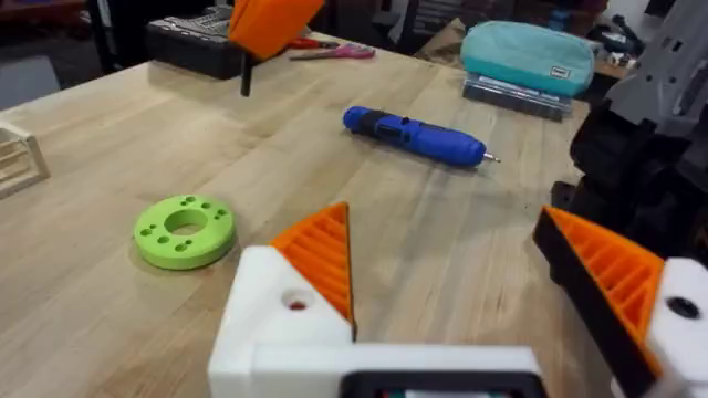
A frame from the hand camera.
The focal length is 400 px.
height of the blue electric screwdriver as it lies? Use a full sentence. The blue electric screwdriver rises 2 inches from the work surface.
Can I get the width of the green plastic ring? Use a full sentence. A gripper closing on the green plastic ring needs an opening of about 3 inches.
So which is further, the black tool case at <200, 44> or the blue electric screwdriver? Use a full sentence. Depth comparison of the black tool case at <200, 44> and the blue electric screwdriver: the farther is the black tool case.
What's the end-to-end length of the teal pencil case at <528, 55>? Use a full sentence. The longest visible dimension of the teal pencil case at <528, 55> is 9 inches.
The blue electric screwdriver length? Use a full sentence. The longest measurement of the blue electric screwdriver is around 9 inches.
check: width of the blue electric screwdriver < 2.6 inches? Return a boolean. True
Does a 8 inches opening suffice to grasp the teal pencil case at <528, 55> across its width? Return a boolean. True
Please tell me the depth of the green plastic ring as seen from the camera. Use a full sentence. As far as I can tell, the green plastic ring is 14 inches from the camera.
